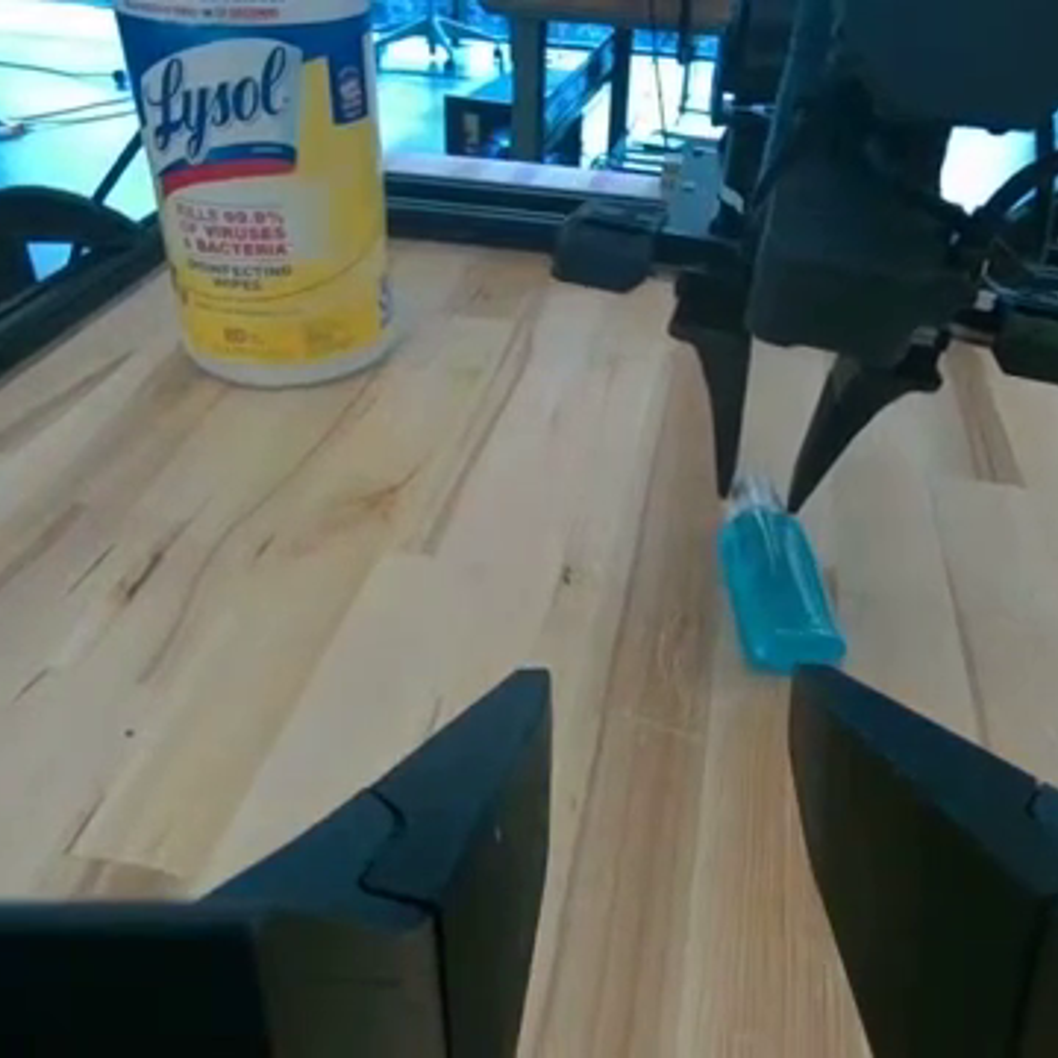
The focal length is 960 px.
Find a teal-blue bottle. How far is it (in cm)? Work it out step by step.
Location: (768, 559)
Edge pixels: (729, 591), (815, 561)
Apparent size = √((815 - 729)² + (591 - 561)²) = 91 px
Actual size ≈ 3.3 cm
Distance from the camera = focal length × actual size / apparent size = 960 × 3.3 / 91 = 34.8 cm
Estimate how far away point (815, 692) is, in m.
0.099
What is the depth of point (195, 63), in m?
0.379
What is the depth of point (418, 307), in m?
0.549
